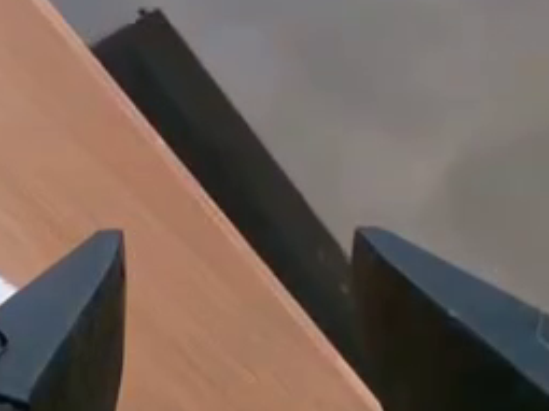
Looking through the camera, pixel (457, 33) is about 1.47 m away.
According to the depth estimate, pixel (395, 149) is 1.36 m from the camera.
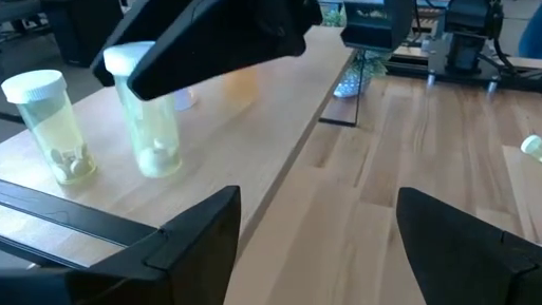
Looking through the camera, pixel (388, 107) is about 0.57 m away.
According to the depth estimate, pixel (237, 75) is 0.33 m from the camera.
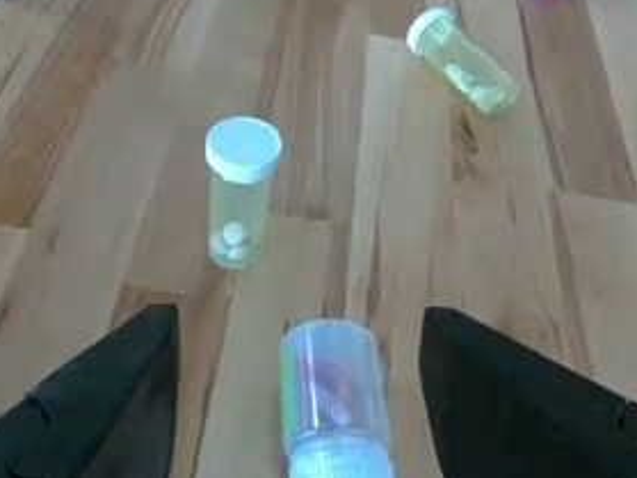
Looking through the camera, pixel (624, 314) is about 0.31 m away.
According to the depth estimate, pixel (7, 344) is 0.26 m from the camera.
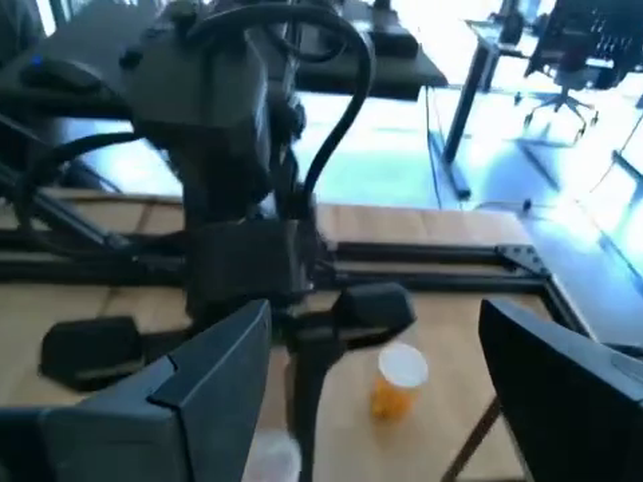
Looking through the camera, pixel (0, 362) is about 0.42 m away.
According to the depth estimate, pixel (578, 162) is 2.92 m from the camera.
